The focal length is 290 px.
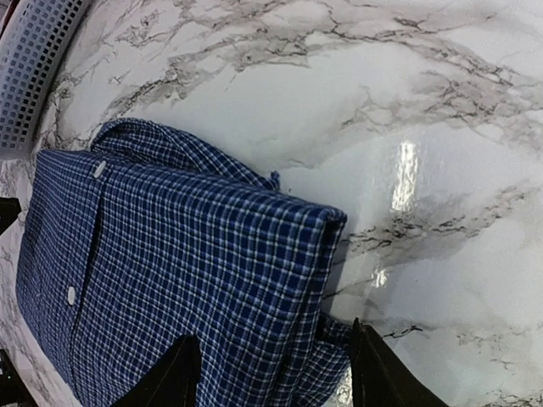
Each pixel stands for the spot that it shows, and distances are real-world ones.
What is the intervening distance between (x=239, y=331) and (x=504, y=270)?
11.8cm

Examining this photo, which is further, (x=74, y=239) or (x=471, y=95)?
(x=74, y=239)

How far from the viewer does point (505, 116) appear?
99 millimetres

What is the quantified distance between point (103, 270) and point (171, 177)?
7.9 cm

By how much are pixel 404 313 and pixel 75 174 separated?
0.221 meters

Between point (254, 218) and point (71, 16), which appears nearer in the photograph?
point (254, 218)

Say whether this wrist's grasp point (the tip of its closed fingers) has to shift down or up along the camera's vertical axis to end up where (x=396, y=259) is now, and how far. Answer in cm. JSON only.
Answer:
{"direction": "up", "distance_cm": 2.6}

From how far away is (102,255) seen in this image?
0.161 meters

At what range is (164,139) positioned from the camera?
0.563ft

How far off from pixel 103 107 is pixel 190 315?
0.214 metres

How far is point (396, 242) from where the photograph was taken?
119mm

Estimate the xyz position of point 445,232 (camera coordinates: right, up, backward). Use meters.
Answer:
(0.078, -0.014, -0.110)

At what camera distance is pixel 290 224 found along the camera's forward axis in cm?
10.2

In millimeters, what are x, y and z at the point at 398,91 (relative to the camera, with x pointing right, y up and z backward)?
(65, 53, -124)

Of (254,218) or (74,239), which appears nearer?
(254,218)

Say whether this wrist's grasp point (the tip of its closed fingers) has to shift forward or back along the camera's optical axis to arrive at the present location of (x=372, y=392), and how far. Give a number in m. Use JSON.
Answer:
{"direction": "back", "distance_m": 0.032}

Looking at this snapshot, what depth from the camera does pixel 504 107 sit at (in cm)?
10.0

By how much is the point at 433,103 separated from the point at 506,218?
0.063 metres

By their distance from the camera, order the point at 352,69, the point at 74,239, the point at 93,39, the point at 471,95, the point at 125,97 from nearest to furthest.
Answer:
the point at 471,95 → the point at 352,69 → the point at 74,239 → the point at 125,97 → the point at 93,39

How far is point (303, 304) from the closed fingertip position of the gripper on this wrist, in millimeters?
23

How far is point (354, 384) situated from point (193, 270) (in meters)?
0.084

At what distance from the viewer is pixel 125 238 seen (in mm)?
152

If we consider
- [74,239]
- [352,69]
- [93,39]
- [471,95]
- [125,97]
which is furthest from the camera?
[93,39]

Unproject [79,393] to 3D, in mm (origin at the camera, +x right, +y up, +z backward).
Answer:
(-147, -152, -164)

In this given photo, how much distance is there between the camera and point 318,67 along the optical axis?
145mm

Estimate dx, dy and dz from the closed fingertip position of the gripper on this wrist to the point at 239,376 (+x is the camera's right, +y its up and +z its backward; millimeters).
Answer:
(-12, -23, -15)

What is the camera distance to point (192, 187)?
12.9 centimetres
